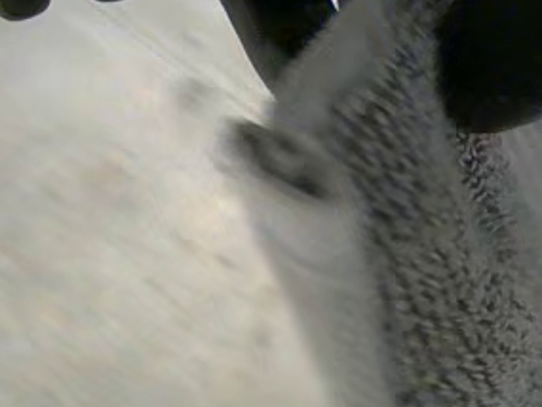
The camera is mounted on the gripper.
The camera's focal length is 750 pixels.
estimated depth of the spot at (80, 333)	72cm
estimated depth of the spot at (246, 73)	84cm
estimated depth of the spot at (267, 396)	64cm
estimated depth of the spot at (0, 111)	91cm
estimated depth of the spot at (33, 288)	77cm
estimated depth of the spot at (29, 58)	95cm
